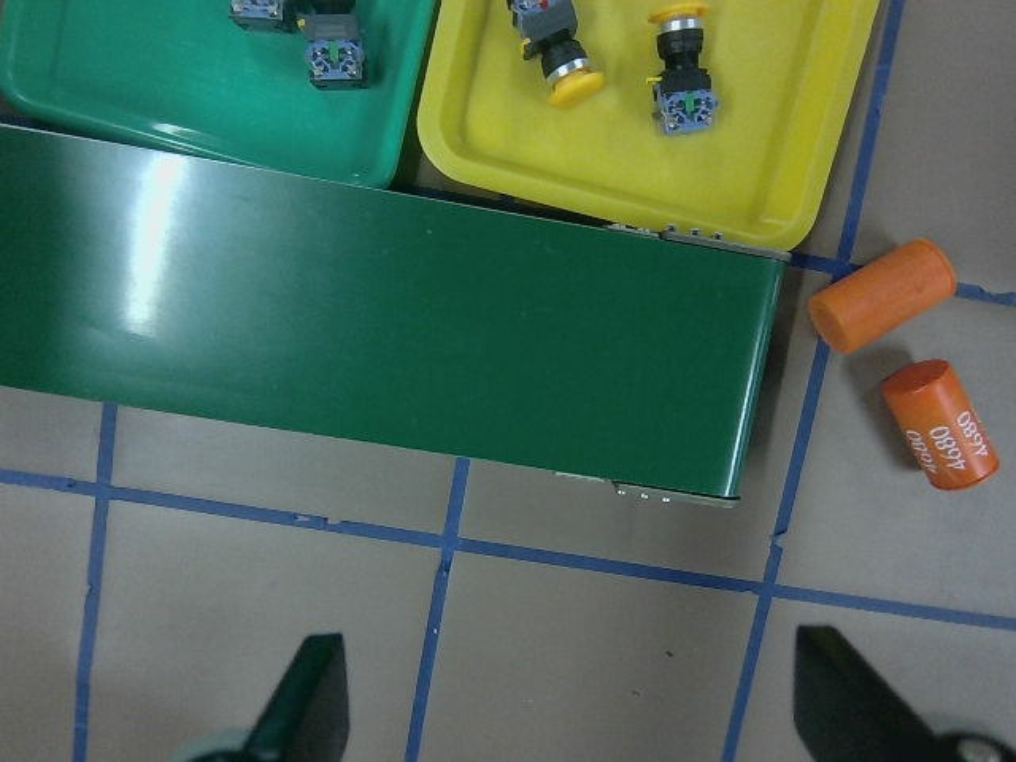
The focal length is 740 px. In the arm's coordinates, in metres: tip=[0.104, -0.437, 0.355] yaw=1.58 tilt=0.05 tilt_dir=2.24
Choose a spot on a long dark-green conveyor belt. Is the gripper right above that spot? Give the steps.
Long dark-green conveyor belt: pixel (196, 286)
Going straight down, the gripper lands at: (515, 437)
Offset right in the image ≈ -0.184 m
Offset up in the image ≈ 0.095 m
Image right, in the arm's axes = (cos(yaw), sin(yaw)) = (cos(1.58), sin(1.58)) = (-0.009, 1.000)
Image up, in the arm's axes = (-sin(yaw), cos(yaw)) = (-1.000, -0.009)
Move = offset right × image right + offset up × image up = -0.184 × (-0.009, 1.000) + 0.095 × (-1.000, -0.009) = (-0.093, -0.185) m
Goal = tip + move = (0.104, -0.437) + (-0.093, -0.185) = (0.011, -0.622) m
Distance to move = √((-0.093)² + (-0.185)²) = 0.207 m
Lined up (within 0.02 m)? 0.207 ≥ 0.02, so no
